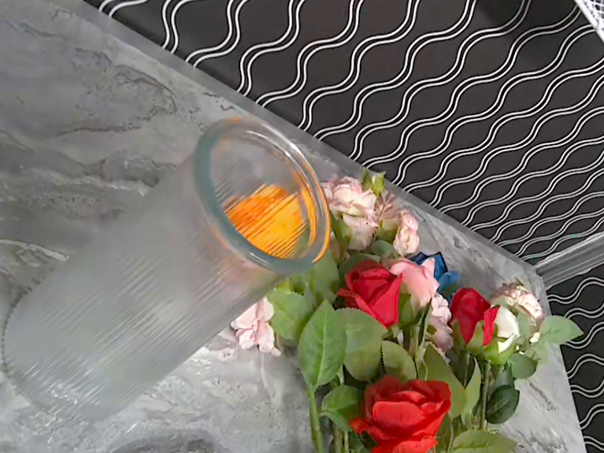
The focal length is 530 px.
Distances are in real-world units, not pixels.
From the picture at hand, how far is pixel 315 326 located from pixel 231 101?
0.814ft

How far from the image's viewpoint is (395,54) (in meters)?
0.56

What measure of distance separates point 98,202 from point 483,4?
390 mm

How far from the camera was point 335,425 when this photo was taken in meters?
0.42

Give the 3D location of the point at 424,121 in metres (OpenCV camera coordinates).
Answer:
(0.152, -0.118, 0.638)

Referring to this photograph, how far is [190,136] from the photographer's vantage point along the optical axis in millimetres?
492

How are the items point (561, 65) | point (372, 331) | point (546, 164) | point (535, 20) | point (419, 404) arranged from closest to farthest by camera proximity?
point (419, 404), point (372, 331), point (535, 20), point (561, 65), point (546, 164)

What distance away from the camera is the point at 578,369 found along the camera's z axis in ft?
2.78

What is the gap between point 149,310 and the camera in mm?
249

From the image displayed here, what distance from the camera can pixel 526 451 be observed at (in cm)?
63.4

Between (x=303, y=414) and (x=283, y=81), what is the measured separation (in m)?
0.33

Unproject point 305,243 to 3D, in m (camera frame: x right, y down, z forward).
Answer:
(0.003, 0.007, 0.238)

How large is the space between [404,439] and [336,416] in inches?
2.24

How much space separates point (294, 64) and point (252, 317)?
0.28m

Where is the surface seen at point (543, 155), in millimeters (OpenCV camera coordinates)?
(332, -91, 692)

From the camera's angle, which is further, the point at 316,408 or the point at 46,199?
the point at 316,408

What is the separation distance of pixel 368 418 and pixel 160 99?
30.6 centimetres

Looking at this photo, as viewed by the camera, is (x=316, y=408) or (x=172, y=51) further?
(x=172, y=51)

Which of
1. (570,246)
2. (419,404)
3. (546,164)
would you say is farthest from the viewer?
(570,246)

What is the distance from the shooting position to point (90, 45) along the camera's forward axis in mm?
465

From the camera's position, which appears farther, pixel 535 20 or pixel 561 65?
pixel 561 65

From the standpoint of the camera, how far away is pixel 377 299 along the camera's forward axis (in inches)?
16.10

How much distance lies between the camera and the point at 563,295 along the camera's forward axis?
916 millimetres
